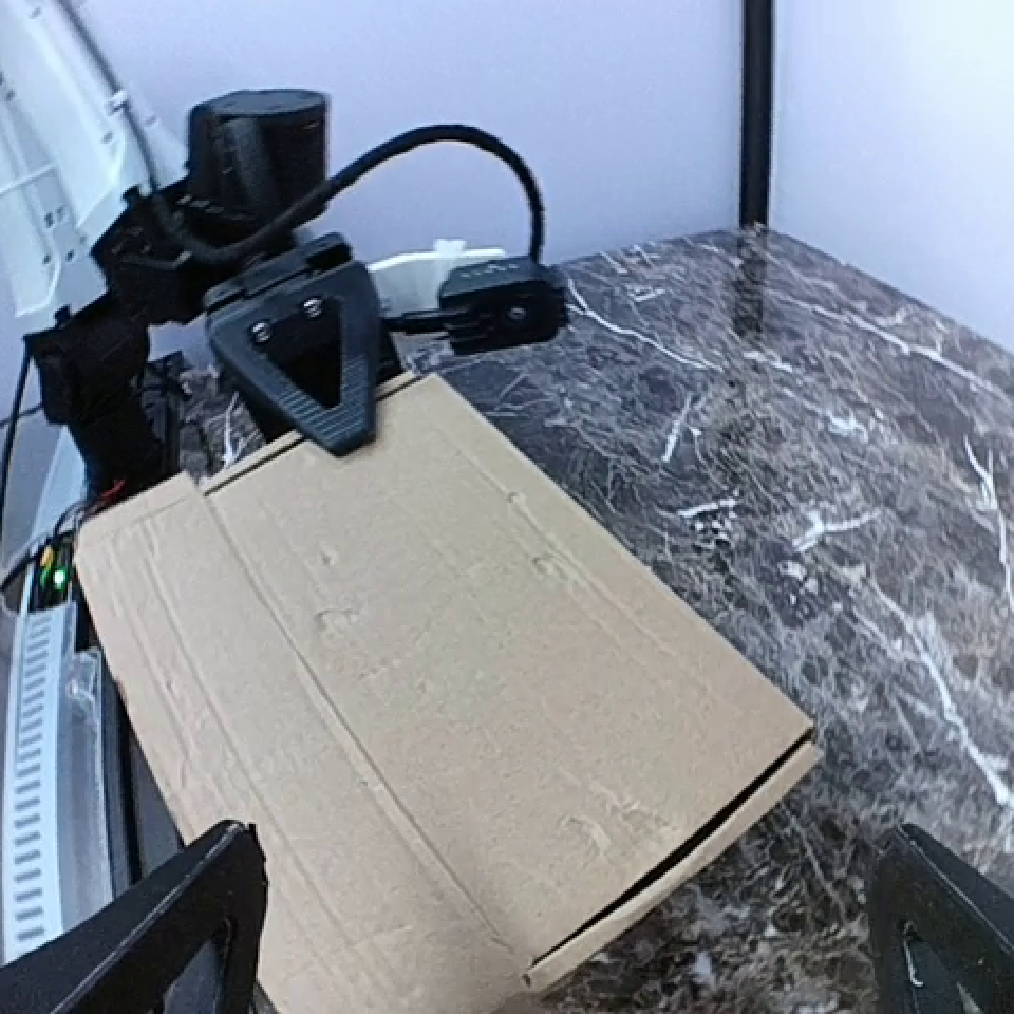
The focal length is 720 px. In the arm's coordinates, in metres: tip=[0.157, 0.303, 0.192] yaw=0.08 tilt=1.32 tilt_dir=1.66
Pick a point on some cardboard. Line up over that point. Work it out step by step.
Cardboard: at (387, 655)
Spot straight below the gripper: (585, 979)
Offset right in the image ≈ -0.050 m
Offset up in the image ≈ 0.076 m
Image right, in the arm's axes = (cos(yaw), sin(yaw)) = (cos(0.08), sin(0.08)) = (0.997, 0.080)
Image up, in the arm's axes = (-sin(yaw), cos(yaw)) = (-0.080, 0.997)
Move = offset right × image right + offset up × image up = -0.050 × (0.997, 0.080) + 0.076 × (-0.080, 0.997) = (-0.056, 0.072) m
Target = tip + move = (0.157, 0.303) + (-0.056, 0.072) = (0.101, 0.375) m
Distance to move = √((-0.056)² + 0.072²) = 0.091 m
Lined up before the move (within 0.02 m)? 0.091 ≥ 0.02, so no
